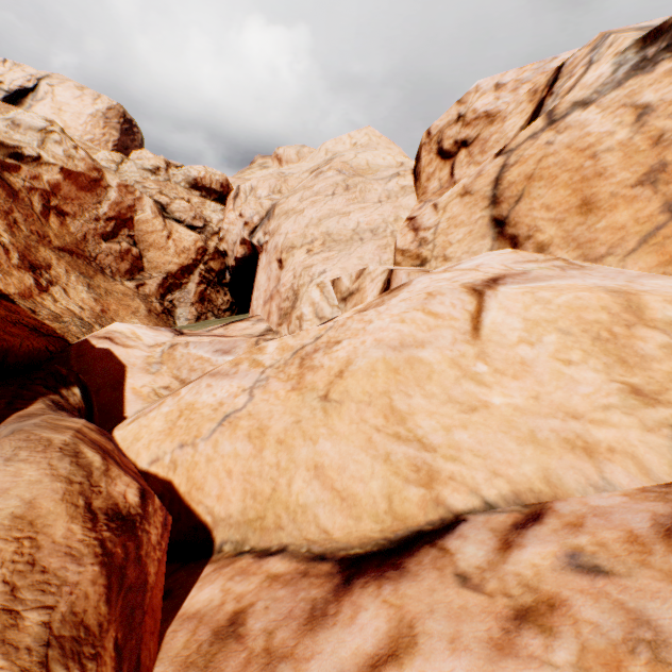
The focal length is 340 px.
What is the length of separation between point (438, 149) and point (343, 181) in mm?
4790

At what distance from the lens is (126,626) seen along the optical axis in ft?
8.84

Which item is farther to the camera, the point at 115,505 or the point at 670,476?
the point at 670,476

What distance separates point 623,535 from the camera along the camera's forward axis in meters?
2.62

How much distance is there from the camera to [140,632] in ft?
9.33

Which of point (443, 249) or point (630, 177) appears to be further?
point (443, 249)

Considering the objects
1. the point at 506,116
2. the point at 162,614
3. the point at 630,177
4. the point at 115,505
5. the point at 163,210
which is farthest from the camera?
the point at 163,210

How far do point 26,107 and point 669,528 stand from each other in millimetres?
115756

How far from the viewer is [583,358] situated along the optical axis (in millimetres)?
4894

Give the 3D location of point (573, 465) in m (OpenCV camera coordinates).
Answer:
(2.82, 1.53, 4.06)

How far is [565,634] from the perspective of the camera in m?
2.07

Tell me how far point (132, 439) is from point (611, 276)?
956cm

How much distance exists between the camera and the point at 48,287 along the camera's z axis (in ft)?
43.8

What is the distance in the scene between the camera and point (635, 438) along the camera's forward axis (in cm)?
407

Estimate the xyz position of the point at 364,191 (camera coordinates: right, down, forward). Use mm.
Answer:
(1334, -6812, 16041)

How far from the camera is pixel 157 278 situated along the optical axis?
19.8 m

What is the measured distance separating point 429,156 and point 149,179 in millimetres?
17381

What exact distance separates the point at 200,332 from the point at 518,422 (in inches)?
509

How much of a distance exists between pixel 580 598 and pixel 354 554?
218 cm

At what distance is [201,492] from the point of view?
17.9ft

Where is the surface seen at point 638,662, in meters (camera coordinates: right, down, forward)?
(1.58, 1.71, 1.79)

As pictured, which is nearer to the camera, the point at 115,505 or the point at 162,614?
the point at 115,505

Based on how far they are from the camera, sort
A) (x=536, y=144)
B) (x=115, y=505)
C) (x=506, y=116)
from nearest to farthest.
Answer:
1. (x=115, y=505)
2. (x=536, y=144)
3. (x=506, y=116)
